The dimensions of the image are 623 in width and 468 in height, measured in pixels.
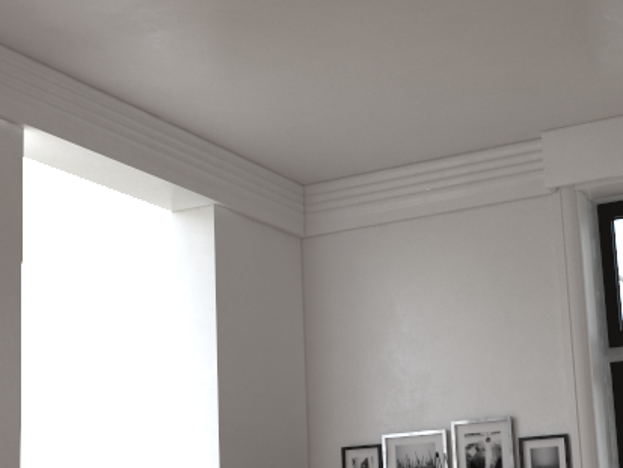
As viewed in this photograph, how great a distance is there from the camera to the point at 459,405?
7833 millimetres

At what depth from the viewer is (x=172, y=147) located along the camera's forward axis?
7386 millimetres

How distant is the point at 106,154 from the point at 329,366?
7.37 feet

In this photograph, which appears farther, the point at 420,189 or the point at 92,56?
the point at 420,189

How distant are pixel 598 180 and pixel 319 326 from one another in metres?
1.96

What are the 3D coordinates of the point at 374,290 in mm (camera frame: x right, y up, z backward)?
(390, -351, -8264)

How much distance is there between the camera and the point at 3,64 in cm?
623

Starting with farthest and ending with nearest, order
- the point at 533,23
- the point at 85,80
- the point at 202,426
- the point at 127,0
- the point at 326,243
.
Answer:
the point at 326,243
the point at 202,426
the point at 85,80
the point at 533,23
the point at 127,0

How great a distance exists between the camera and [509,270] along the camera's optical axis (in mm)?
7853

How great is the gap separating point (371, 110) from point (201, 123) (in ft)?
3.09

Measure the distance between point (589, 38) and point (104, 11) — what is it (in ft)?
7.55

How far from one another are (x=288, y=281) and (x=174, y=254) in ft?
2.92

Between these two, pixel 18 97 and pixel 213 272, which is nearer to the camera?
pixel 18 97

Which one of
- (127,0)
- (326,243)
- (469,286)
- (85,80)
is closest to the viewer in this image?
(127,0)

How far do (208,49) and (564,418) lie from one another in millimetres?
2923

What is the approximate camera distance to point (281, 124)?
7.49m

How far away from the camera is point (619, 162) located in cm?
750

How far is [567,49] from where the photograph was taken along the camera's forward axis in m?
6.58

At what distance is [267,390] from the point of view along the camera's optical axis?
7949mm

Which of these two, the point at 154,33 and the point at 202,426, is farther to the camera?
the point at 202,426

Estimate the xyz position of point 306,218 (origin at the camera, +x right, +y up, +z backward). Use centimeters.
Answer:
(-3, 10, -857)

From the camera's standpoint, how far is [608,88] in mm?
7134

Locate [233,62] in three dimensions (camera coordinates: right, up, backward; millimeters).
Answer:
(-385, 836, -6581)
